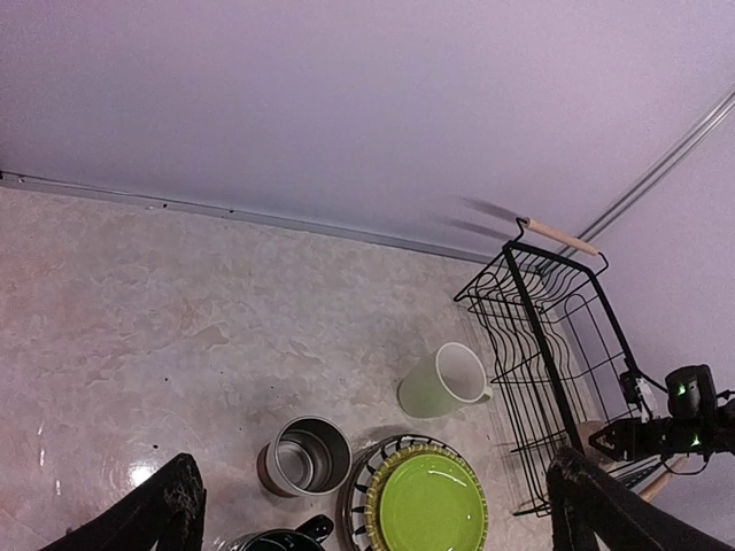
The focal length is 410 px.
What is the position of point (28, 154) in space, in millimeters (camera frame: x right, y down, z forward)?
(-465, -167, 398)

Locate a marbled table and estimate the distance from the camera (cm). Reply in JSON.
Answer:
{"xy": [138, 310], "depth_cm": 42.0}

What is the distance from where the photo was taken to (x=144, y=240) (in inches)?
18.58

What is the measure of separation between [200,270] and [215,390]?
16.2 cm

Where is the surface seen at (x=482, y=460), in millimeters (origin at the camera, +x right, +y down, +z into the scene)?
(170, 274, 545)

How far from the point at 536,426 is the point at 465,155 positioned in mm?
482

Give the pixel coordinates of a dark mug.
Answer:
[281, 537]

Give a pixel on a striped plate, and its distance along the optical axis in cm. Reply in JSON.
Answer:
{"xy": [365, 471], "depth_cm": 41.4}

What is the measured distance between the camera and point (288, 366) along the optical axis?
48.3 centimetres

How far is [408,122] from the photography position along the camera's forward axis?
21.20 inches

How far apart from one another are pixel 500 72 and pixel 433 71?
3.95 inches

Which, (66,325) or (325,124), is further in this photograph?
(325,124)

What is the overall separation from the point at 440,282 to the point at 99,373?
0.57 m

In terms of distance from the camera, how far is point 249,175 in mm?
554

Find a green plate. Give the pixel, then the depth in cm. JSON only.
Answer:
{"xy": [427, 505], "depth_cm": 41.6}

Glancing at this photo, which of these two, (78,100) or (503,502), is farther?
(503,502)

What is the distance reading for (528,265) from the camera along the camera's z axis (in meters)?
0.92

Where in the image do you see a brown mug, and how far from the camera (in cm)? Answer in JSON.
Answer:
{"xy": [303, 455], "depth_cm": 42.1}

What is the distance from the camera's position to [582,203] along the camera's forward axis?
2.649 ft

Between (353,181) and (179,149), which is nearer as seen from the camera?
(179,149)

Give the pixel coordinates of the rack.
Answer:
(551,344)

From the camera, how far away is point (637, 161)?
2.356ft

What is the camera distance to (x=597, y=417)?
759mm
